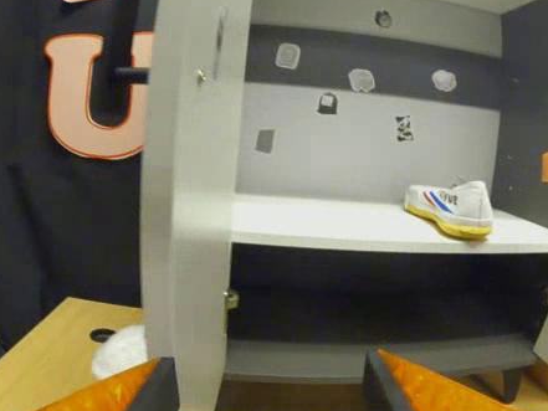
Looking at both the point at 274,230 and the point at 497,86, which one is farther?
the point at 497,86

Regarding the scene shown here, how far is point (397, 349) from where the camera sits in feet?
1.67

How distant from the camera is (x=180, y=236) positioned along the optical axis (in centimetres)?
18.7

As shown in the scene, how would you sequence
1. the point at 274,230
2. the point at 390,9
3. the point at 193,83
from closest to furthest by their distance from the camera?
the point at 193,83 → the point at 274,230 → the point at 390,9

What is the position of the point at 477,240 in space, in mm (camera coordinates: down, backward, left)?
(52, -437, -247)

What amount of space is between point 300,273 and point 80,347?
467mm

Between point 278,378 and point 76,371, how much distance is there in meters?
0.41

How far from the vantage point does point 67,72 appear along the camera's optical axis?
732 millimetres

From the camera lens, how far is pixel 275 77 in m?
0.64

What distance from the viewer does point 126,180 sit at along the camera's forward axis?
0.81 meters

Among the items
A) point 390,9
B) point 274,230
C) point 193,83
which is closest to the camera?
point 193,83

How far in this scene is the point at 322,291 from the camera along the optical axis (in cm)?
70.1

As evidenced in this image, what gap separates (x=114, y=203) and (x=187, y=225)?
693 millimetres

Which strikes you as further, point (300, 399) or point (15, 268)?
point (15, 268)

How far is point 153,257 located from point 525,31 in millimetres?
721

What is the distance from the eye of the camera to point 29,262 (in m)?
0.82

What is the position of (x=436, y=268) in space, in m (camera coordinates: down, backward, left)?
(0.142, -0.711, -0.312)

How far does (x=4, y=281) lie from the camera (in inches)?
30.78

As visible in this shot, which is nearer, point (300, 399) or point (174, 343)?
point (174, 343)

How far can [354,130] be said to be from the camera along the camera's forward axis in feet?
2.20

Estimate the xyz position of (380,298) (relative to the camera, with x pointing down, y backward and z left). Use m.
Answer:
(0.191, -0.677, -0.190)

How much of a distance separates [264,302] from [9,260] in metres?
0.62

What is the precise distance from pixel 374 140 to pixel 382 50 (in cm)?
18.7
